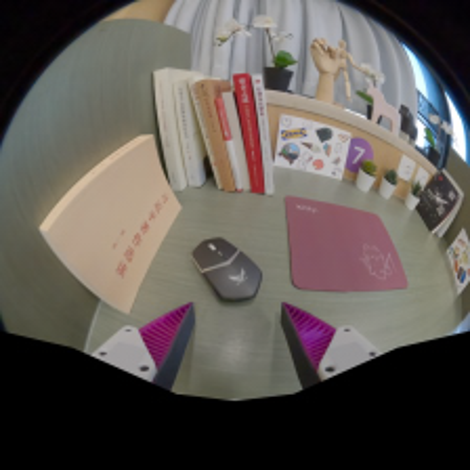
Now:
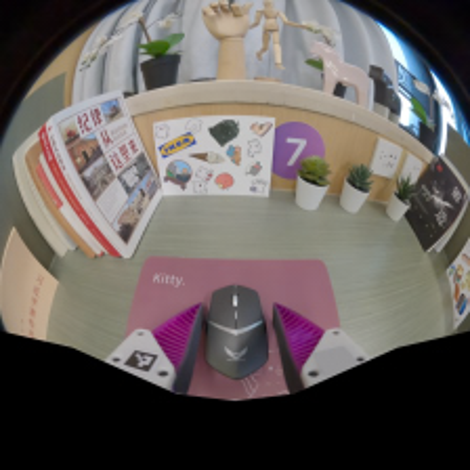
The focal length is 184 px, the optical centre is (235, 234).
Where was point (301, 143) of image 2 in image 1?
[361, 151]
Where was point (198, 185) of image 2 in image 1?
[301, 163]
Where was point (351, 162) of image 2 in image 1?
[386, 167]
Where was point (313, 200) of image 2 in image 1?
[366, 185]
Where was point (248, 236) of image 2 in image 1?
[339, 196]
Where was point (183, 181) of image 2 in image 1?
[292, 158]
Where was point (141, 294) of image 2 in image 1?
[291, 214]
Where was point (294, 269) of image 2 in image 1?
[367, 215]
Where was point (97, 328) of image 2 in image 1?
[256, 236]
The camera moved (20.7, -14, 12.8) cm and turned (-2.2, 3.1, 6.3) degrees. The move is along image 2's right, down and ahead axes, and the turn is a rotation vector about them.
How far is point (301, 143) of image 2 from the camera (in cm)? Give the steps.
Match in image 1: (361, 151)
Lens distortion: too large to triangulate
Depth ≈ 28.8 cm
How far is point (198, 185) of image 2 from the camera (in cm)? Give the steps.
Match in image 1: (301, 163)
Lens distortion: too large to triangulate
Depth ≈ 33.9 cm
